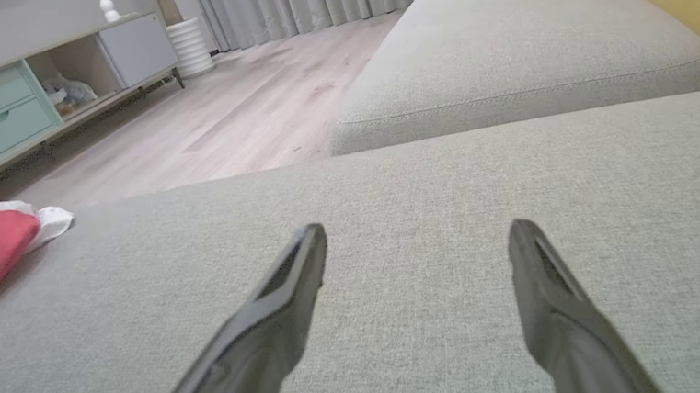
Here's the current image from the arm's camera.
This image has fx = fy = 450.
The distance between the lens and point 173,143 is 210.8 centimeters.
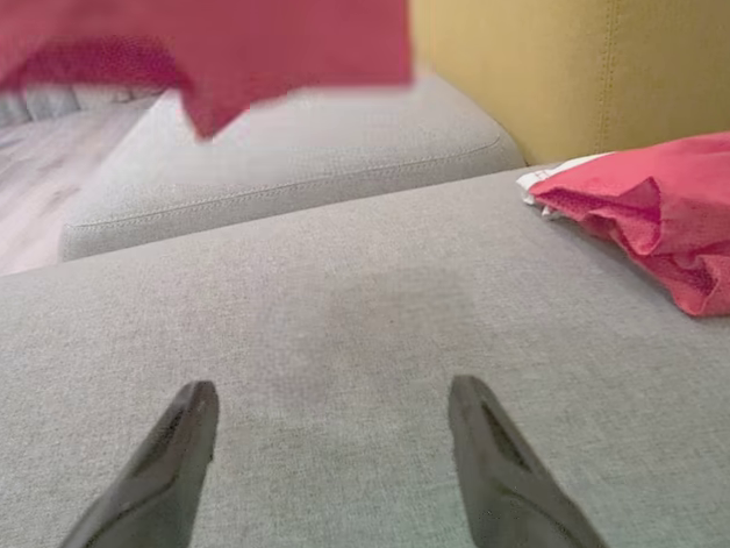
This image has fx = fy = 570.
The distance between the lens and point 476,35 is 88.1 centimeters.
